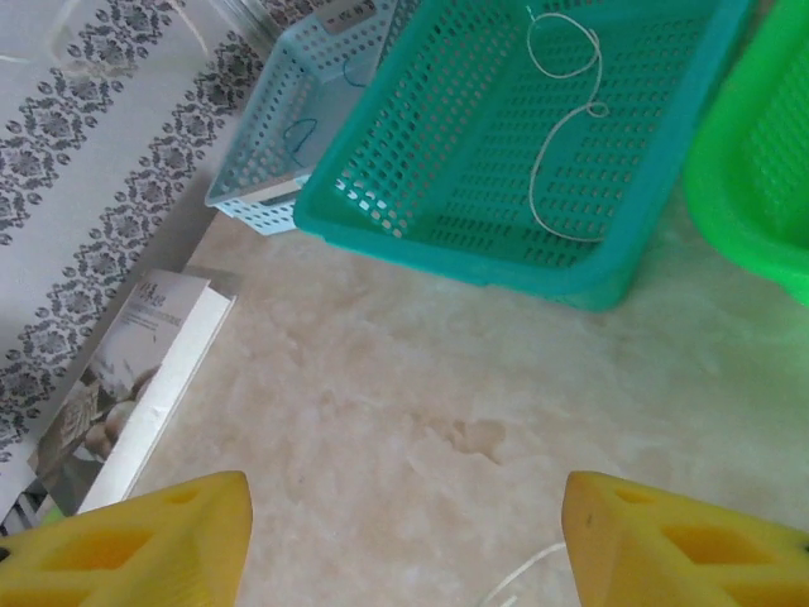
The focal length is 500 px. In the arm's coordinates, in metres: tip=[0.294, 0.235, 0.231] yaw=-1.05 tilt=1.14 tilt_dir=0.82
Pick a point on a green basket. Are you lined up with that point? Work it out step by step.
Green basket: pixel (748, 161)
Spot straight below the gripper: (643, 589)
Offset right in the picture ≈ 0.110 m
Offset up in the picture ≈ 0.172 m
Picture right, in the arm's axes = (cos(yaw), sin(yaw)) = (cos(-1.05), sin(-1.05)) = (0.498, -0.867)
Picture up, in the arm's axes = (-sin(yaw), cos(yaw)) = (0.867, 0.498)
Move = offset right * picture right + offset up * picture up = 0.110 * (0.498, -0.867) + 0.172 * (0.867, 0.498) = (0.204, -0.010) m
Target = tip + move = (0.294, 0.235) + (0.204, -0.010) = (0.498, 0.225) m
Length of the move = sqrt(0.204^2 + (-0.010)^2) = 0.204 m
Lined up (within 0.02 m)? 0.204 >= 0.02, so no
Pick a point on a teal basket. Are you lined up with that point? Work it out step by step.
Teal basket: pixel (420, 183)
Spot straight below the gripper: (643, 589)
Offset right in the picture ≈ -0.098 m
Offset up in the picture ≈ 0.321 m
Picture right, in the arm's axes = (cos(yaw), sin(yaw)) = (cos(-1.05), sin(-1.05)) = (0.498, -0.867)
Picture up, in the arm's axes = (-sin(yaw), cos(yaw)) = (0.867, 0.498)
Move = offset right * picture right + offset up * picture up = -0.098 * (0.498, -0.867) + 0.321 * (0.867, 0.498) = (0.230, 0.245) m
Target = tip + move = (0.294, 0.235) + (0.230, 0.245) = (0.524, 0.480) m
Length of the move = sqrt(0.230^2 + 0.245^2) = 0.336 m
Lined up (within 0.02 m)? 0.336 >= 0.02, so no
